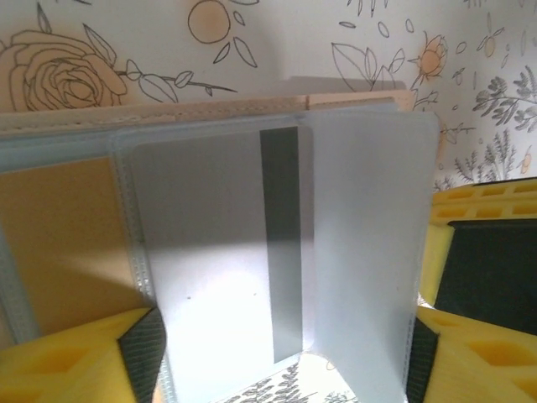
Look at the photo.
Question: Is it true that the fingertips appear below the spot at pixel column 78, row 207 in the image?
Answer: yes

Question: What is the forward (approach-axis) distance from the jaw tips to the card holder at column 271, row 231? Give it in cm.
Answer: 2.5 centimeters

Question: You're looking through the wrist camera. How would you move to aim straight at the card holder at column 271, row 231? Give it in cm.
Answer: left: 0.2 centimeters and up: 1.5 centimeters

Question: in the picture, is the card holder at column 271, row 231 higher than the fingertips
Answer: yes

